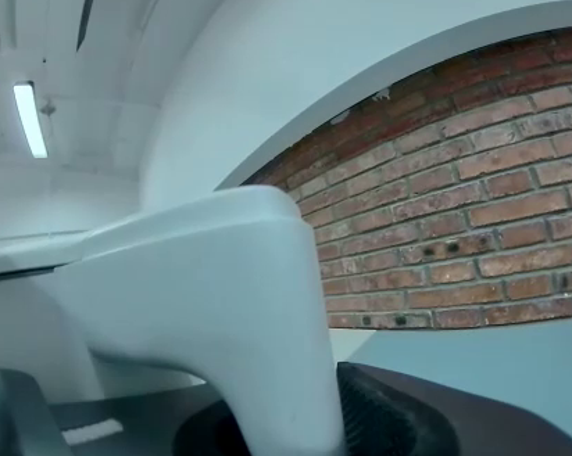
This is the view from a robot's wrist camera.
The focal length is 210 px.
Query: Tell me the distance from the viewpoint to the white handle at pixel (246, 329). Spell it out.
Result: Six centimetres
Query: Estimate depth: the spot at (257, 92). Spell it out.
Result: Seventy-five centimetres
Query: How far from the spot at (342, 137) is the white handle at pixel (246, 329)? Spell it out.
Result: Sixty-nine centimetres
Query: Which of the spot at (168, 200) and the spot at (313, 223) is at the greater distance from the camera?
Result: The spot at (168, 200)
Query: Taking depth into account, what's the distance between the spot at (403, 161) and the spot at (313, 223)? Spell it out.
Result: Thirty-five centimetres
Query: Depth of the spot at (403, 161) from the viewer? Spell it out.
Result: Forty-nine centimetres
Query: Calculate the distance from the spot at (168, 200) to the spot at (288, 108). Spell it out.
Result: One hundred thirty-eight centimetres
